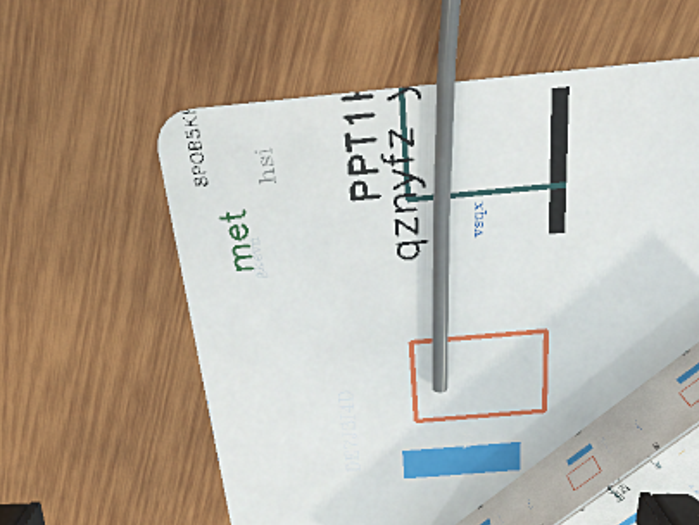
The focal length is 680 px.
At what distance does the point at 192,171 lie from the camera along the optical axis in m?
0.242

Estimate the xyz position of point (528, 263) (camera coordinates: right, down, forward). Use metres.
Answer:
(0.067, 0.000, 0.256)

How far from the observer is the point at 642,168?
0.244m

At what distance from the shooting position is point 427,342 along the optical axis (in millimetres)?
268

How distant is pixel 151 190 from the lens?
0.244 m

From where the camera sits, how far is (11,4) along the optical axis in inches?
8.70

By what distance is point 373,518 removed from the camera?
0.981ft

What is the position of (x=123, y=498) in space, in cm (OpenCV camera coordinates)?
(-9.8, 10.3, 29.4)

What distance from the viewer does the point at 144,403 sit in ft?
0.907

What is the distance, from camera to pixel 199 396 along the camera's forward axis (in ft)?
0.905

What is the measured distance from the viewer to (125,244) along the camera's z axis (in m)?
0.251
